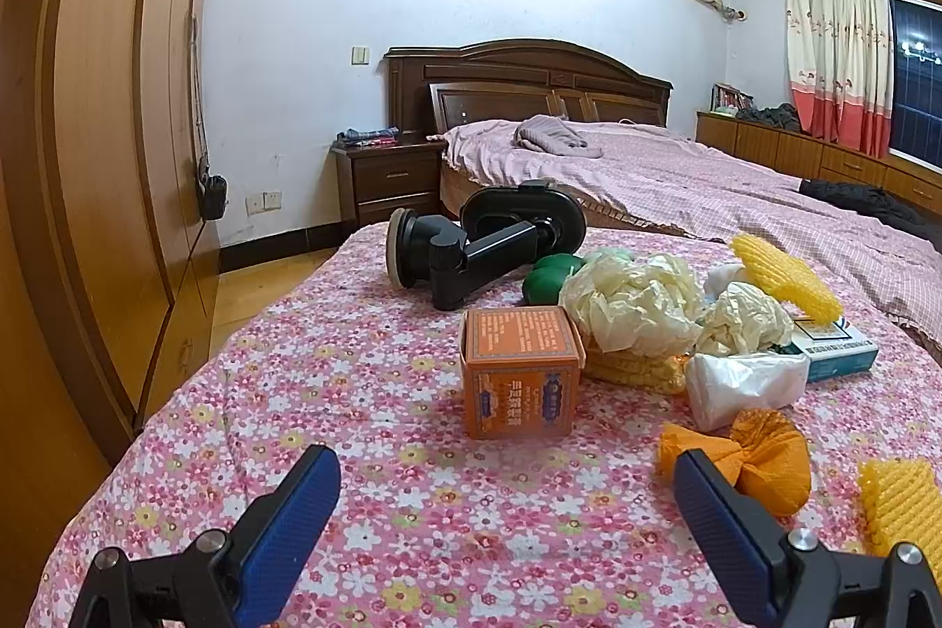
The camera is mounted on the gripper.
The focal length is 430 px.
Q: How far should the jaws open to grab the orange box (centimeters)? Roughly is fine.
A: 5
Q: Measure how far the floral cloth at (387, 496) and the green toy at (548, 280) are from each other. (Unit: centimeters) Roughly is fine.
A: 18
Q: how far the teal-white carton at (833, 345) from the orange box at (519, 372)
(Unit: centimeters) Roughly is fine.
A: 22
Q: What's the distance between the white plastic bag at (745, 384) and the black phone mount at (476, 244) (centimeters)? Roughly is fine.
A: 20
